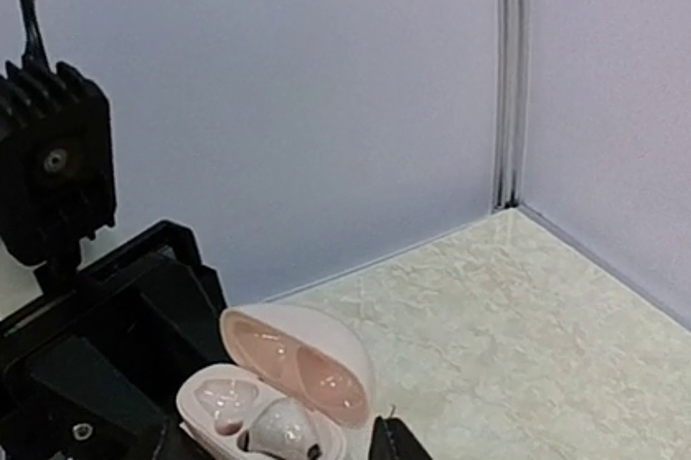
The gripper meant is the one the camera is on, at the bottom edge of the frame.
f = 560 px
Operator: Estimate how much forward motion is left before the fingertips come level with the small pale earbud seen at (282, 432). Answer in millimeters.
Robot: Close to 15 millimeters.
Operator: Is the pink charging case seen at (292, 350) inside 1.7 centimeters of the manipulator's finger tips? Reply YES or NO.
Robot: NO
